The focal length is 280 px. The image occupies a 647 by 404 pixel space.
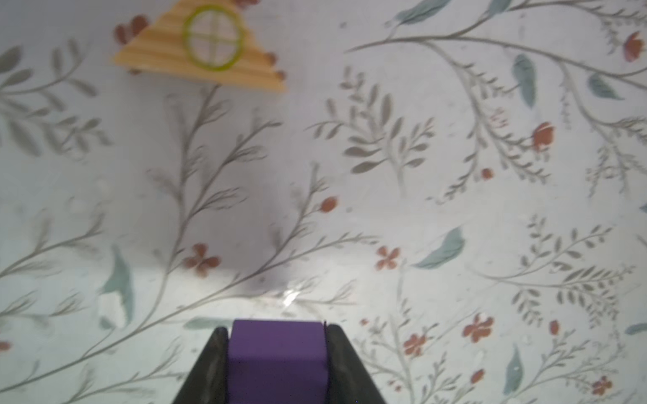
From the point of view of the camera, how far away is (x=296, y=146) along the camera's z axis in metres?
0.112

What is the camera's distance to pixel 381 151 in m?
0.124

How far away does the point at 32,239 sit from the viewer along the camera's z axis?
92mm

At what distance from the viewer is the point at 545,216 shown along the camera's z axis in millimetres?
159

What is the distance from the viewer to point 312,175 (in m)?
0.118

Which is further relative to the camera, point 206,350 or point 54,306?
point 54,306

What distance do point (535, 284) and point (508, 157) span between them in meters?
0.069

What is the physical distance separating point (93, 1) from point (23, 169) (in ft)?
0.199

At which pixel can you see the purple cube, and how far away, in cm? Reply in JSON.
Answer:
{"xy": [275, 371], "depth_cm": 8.4}

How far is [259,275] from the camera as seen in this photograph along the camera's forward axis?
0.404ft

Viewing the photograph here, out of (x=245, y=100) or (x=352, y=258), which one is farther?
(x=352, y=258)

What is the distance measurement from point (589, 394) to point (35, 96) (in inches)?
12.52

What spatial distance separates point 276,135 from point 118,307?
93 millimetres

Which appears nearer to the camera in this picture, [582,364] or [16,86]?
[16,86]

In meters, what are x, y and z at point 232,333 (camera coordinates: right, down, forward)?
(-0.029, 0.039, 0.089)

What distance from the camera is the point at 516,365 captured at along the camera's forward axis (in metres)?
0.183

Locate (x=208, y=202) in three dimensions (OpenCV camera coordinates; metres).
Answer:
(-0.047, 0.000, 0.108)

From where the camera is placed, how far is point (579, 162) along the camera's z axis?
0.156 m
